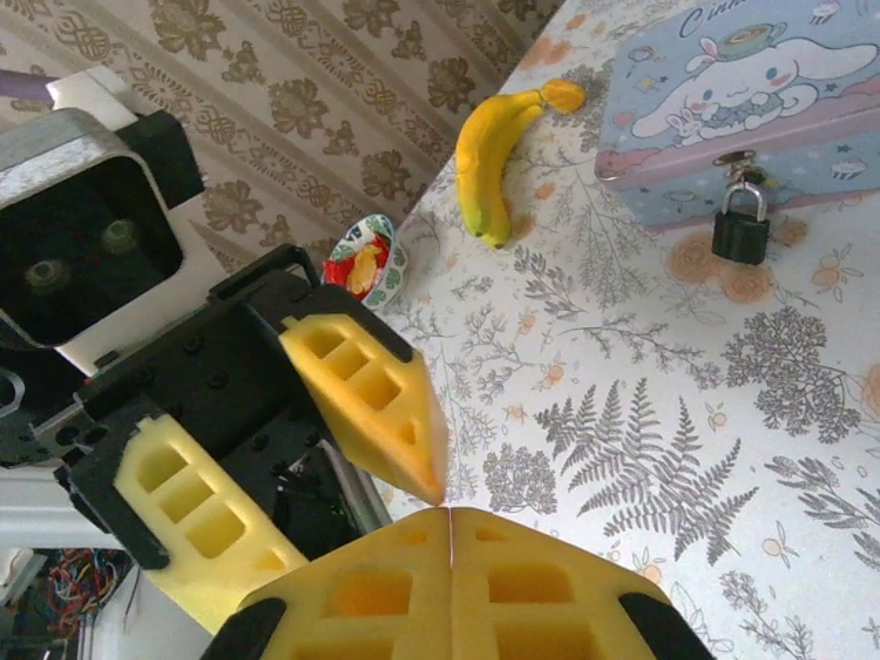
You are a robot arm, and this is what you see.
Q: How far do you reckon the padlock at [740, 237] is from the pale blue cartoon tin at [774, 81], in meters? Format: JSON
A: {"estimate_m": 0.088}
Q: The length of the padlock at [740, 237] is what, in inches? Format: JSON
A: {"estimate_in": 1.8}
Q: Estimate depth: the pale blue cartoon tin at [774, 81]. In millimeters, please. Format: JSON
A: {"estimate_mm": 298}
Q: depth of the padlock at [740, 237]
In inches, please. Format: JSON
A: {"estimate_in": 13.0}
